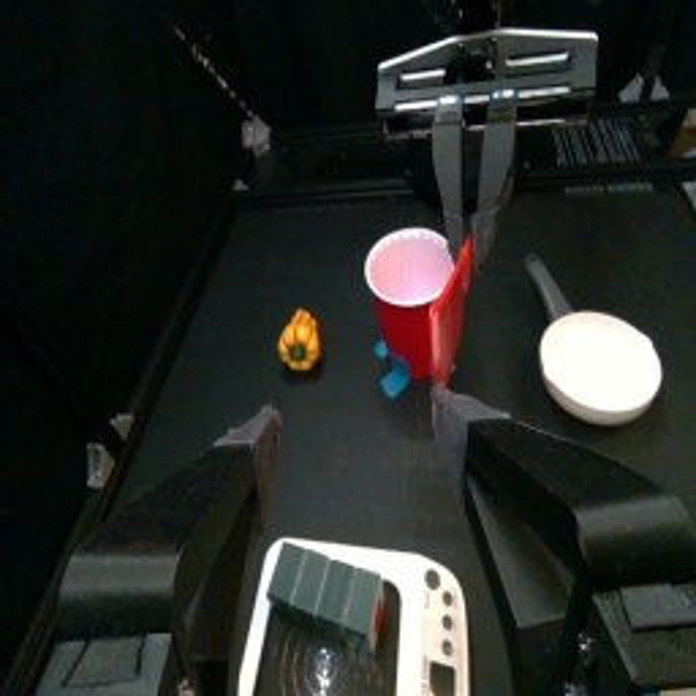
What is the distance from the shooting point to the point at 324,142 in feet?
3.145

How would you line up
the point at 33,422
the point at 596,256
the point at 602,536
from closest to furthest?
the point at 602,536 < the point at 33,422 < the point at 596,256

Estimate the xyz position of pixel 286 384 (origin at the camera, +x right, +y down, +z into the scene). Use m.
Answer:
(-0.086, 0.035, 0.588)

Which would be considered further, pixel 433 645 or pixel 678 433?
pixel 678 433

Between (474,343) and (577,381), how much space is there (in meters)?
0.129

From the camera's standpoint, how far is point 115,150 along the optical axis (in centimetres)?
58.2

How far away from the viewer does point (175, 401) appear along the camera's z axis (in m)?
0.607

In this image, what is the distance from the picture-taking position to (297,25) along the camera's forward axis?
34.41 inches

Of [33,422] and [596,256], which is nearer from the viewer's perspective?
[33,422]

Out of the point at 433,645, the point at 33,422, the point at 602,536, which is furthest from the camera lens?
the point at 33,422

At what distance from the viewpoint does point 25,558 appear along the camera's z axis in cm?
44.7

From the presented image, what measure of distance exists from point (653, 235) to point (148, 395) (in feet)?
2.501

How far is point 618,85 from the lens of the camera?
2.762 ft

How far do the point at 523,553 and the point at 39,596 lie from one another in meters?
0.540

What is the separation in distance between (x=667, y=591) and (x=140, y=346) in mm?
658

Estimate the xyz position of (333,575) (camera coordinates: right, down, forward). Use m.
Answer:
(-0.014, 0.143, 0.362)

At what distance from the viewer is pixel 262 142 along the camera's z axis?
3.211 feet

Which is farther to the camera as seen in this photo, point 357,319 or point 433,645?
point 357,319

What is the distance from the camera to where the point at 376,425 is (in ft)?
1.739

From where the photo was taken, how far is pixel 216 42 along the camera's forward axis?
0.824 m

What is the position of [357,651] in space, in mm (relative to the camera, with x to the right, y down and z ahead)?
(7, 196, 368)

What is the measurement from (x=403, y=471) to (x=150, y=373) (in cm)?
38.3

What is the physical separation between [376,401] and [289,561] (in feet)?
0.715
